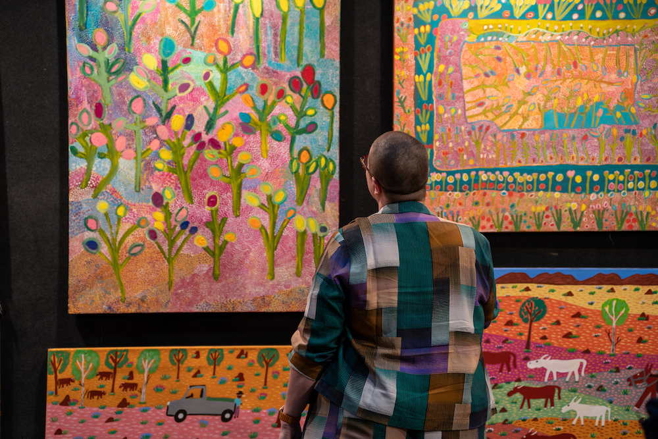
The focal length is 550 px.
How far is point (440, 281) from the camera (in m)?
1.60
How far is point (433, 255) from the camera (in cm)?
160.2
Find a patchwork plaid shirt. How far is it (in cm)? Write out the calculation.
Position in the image: (402, 322)
Edges: (396, 203), (410, 428)
Apparent size = √((410 − 396)² + (428 − 203)²) = 225 px
Physical size ≈ 66.0 cm
Distance from the camera = focal length × physical size ÷ apparent size = 550 × 66.0 ÷ 225 = 161.3 cm
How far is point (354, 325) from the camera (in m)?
1.63
